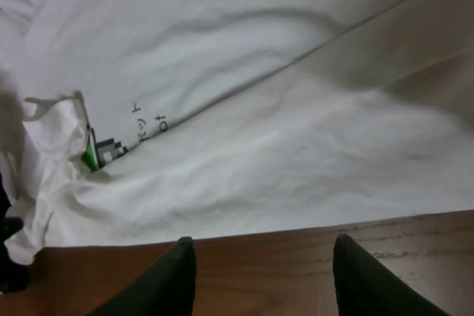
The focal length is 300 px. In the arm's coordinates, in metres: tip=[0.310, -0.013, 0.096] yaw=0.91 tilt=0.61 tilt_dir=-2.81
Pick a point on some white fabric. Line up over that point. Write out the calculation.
White fabric: at (390, 124)
Going straight down, the gripper lands at: (348, 190)
Gap right in the picture ~ 0.023 m
Gap up in the picture ~ 0.042 m
Picture right, in the arm's axes = (cos(yaw), sin(yaw)) = (cos(0.91), sin(0.91)) = (0.614, 0.790)
Picture up, in the arm's axes = (-sin(yaw), cos(yaw)) = (-0.790, 0.614)
Move = gap right * picture right + gap up * picture up = 0.023 * (0.614, 0.790) + 0.042 * (-0.790, 0.614) = (-0.019, 0.044) m
New position = tip + move = (0.310, -0.013) + (-0.019, 0.044) = (0.291, 0.031) m
Length of the move = sqrt((-0.019)**2 + 0.044**2) = 0.048 m
Lined up already (within 0.02 m)? 0.048 >= 0.02, so no
